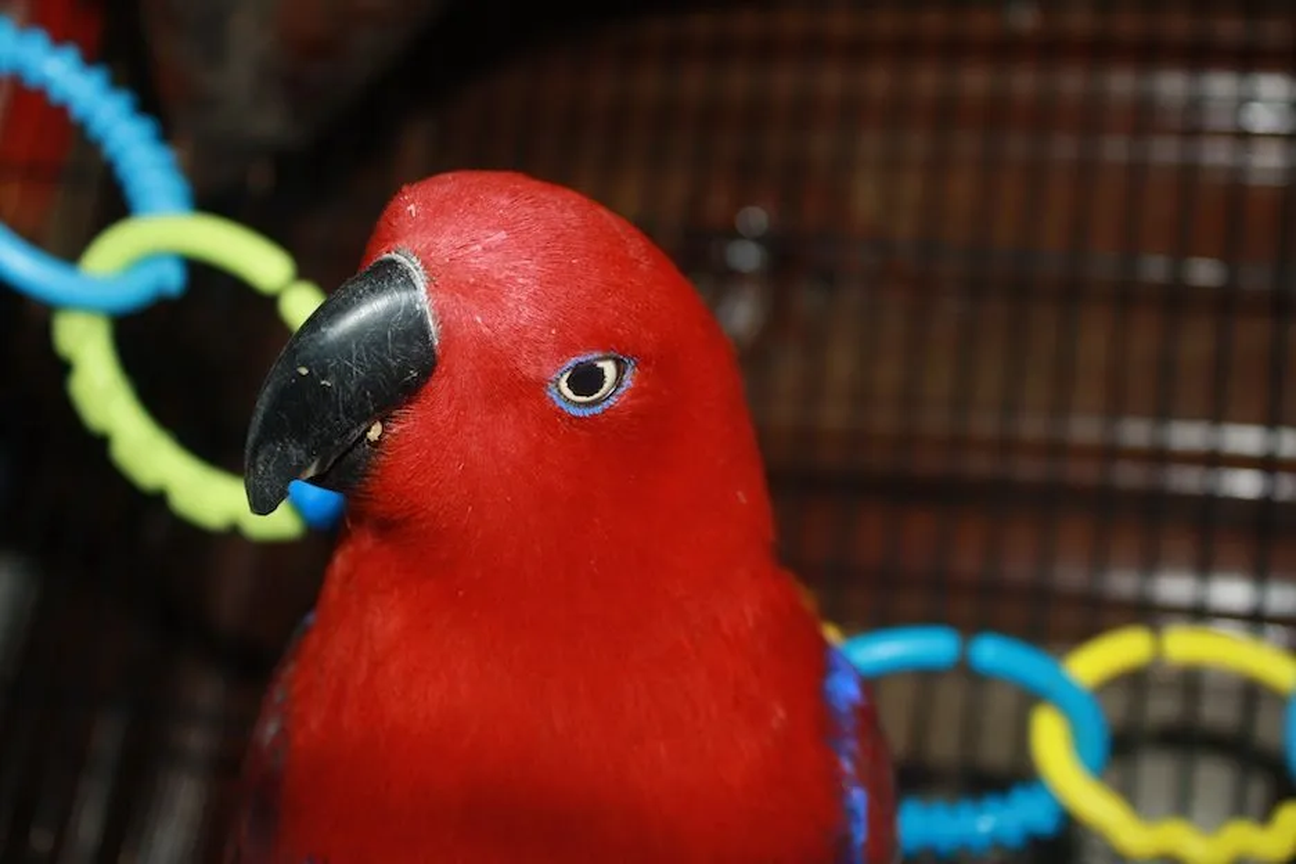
Edge to edge, the textured plastic link near x=123, y=402 spans 0.044 m.
The distance from the camera to the textured plastic link near x=123, y=402 comes out to 0.277 m.
